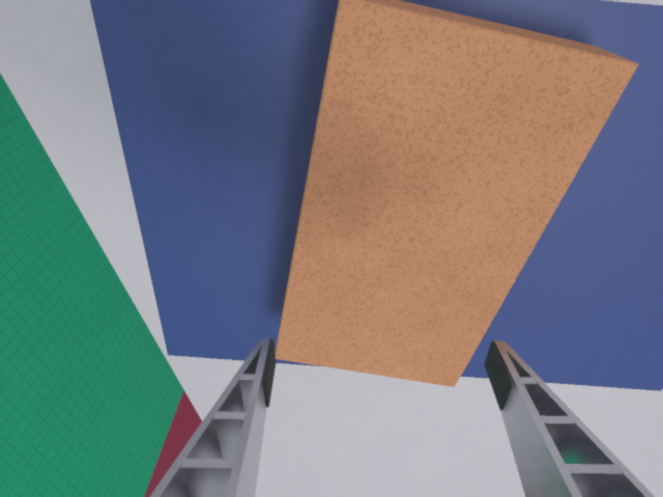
the spot at pixel [658, 70] L/R of the jaws = right
tool tip to the spot at pixel [658, 70] along axis (mm) = 129
the box at pixel [432, 182] lateral displacement from the jaws (mm) = 31 to the right
gripper tip distance to the spot at pixel [255, 21] (mm) = 165
the spot at pixel [422, 342] L-R distance from jaws (mm) = 39 to the right
